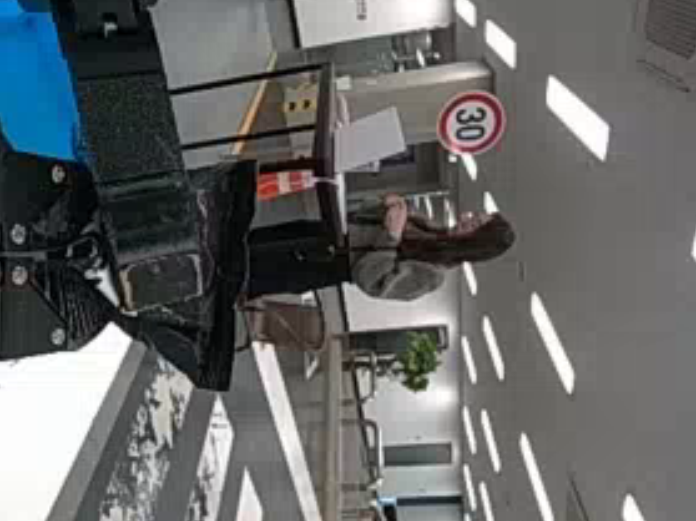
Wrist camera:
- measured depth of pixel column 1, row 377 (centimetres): 44.1
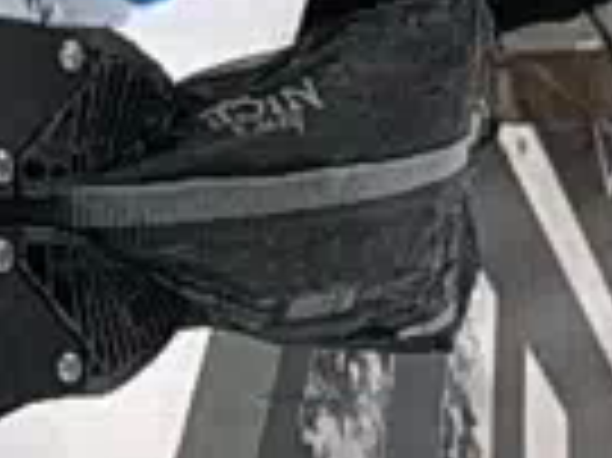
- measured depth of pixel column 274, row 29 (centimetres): 77.1
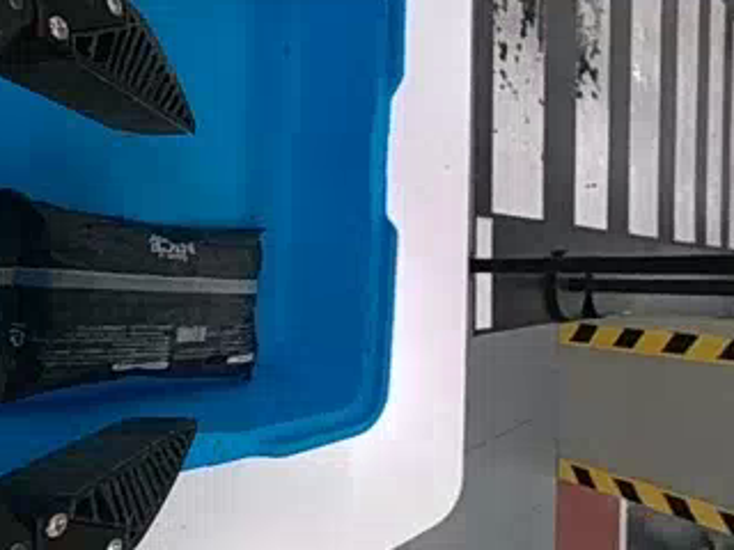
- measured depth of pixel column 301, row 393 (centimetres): 29.6
